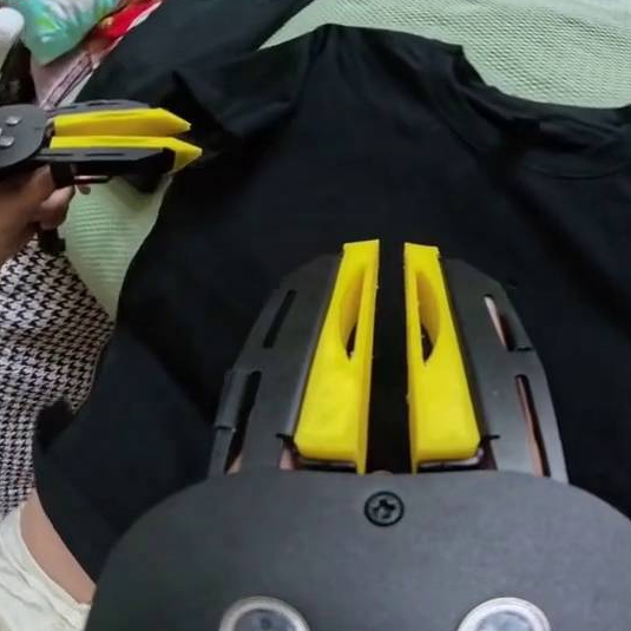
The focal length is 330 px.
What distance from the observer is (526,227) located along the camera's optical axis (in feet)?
0.575

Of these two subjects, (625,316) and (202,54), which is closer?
(625,316)

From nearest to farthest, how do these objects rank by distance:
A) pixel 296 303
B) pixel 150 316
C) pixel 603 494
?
pixel 296 303 < pixel 603 494 < pixel 150 316

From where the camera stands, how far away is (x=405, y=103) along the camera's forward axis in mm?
222

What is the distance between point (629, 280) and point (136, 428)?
14.59 inches

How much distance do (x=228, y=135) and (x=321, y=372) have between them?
25.8cm

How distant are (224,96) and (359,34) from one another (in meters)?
0.145

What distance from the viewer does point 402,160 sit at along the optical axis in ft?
0.707

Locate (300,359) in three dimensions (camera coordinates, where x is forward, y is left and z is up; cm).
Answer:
(8.2, 0.4, -1.1)

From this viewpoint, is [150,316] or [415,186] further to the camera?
[150,316]

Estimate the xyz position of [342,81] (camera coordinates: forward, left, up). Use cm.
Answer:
(24.6, -1.5, 20.4)

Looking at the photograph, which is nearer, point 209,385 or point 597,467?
point 597,467

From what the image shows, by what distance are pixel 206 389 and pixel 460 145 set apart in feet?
0.846

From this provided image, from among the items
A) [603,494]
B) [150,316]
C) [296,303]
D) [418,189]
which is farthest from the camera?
[150,316]

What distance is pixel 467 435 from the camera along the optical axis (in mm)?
62

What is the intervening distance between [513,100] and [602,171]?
93 millimetres

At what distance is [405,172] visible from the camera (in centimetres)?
21.3

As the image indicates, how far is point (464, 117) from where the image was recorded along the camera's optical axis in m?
0.201

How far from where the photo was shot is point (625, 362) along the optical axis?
133 mm

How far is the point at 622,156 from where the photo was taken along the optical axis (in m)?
0.147

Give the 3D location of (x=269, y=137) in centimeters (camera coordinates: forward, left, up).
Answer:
(26.0, 4.6, 14.9)

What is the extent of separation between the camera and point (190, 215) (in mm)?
275

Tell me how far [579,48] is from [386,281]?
0.308 meters
